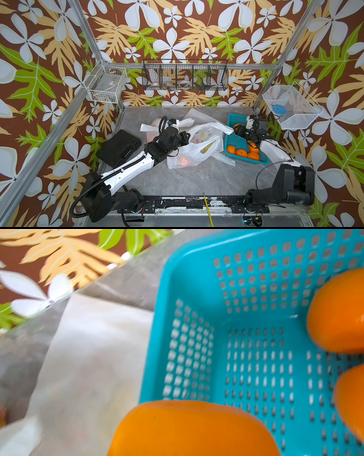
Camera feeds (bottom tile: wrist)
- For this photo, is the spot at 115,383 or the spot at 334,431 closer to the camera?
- The spot at 334,431
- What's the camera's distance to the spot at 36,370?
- 43.0 cm
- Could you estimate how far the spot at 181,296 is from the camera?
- 19.4 cm
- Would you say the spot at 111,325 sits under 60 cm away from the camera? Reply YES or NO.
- YES
